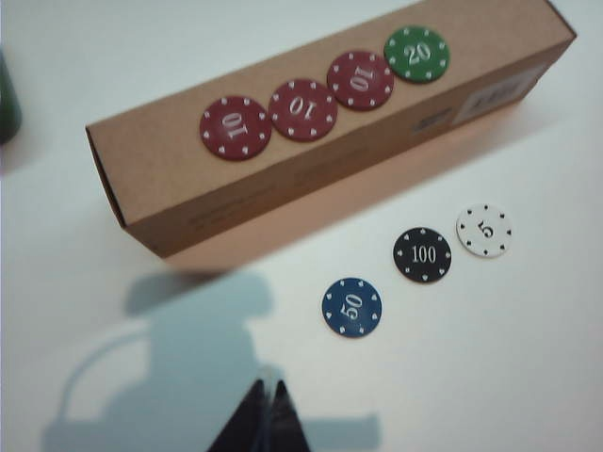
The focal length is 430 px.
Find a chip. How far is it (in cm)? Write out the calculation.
Position in the image: (350, 305)
Opposite edges: (321, 308), (382, 308)
Apparent size = 382 - 321 = 61 px
True size: about 3.9 cm
Depth = focal length * true size / apparent size = 430 * 3.9 / 61 = 27.5 cm
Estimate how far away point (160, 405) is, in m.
0.256
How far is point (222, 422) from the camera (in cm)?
25.6
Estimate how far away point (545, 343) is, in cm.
27.8
